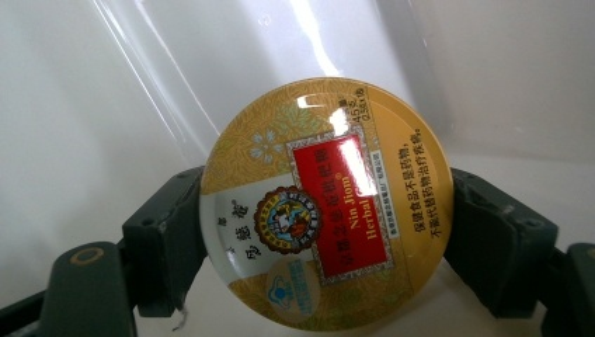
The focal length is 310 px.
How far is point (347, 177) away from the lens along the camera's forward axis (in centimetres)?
6.9

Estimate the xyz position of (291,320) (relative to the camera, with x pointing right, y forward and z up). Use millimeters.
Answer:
(-1, 74, -37)

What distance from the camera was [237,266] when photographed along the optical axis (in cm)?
7.1

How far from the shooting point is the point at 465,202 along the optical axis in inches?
2.89

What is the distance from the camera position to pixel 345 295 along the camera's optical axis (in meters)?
0.07

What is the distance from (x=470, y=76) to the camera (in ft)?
0.54

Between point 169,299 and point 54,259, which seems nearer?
point 169,299

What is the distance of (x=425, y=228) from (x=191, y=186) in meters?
0.06

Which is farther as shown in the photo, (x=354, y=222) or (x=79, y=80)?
(x=79, y=80)

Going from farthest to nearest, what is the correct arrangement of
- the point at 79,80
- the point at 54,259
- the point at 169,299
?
the point at 54,259 > the point at 79,80 > the point at 169,299

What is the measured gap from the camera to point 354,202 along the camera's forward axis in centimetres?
7.0

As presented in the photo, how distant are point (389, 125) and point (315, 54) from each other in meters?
0.11

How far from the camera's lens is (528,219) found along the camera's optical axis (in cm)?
6.2

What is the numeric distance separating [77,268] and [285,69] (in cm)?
13.6

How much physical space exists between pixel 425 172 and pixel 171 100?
0.462 feet

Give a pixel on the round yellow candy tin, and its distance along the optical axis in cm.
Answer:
(323, 204), 7.0 cm

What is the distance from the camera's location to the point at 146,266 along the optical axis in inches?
2.48

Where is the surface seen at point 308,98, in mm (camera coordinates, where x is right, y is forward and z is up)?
(2, 67, 15)
